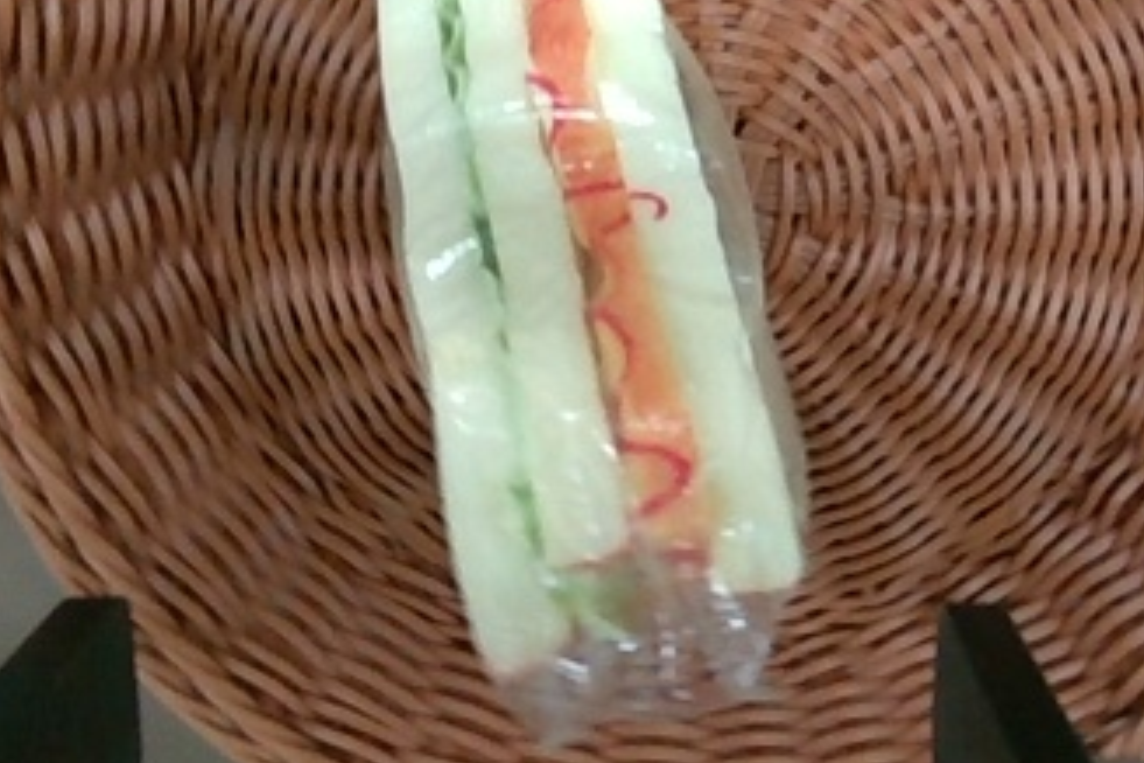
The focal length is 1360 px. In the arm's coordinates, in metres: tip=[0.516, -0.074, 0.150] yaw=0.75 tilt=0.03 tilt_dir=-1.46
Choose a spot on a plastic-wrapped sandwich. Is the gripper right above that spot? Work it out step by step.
Plastic-wrapped sandwich: pixel (617, 442)
Spot straight below the gripper: (562, 529)
Offset right in the image ≈ 0.008 m
Offset up in the image ≈ 0.010 m
Image right, in the arm's axes = (cos(yaw), sin(yaw)) = (cos(0.75), sin(0.75)) = (0.732, 0.682)
Image up, in the arm's axes = (-sin(yaw), cos(yaw)) = (-0.682, 0.732)
Move = offset right * image right + offset up * image up = 0.008 * (0.732, 0.682) + 0.010 * (-0.682, 0.732) = (-0.001, 0.013) m
Target = tip + move = (0.516, -0.074) + (-0.001, 0.013) = (0.515, -0.061) m
Length of the move = sqrt((-0.001)^2 + 0.013^2) = 0.013 m
Lined up (within 0.02 m)? 0.013 < 0.02, so yes
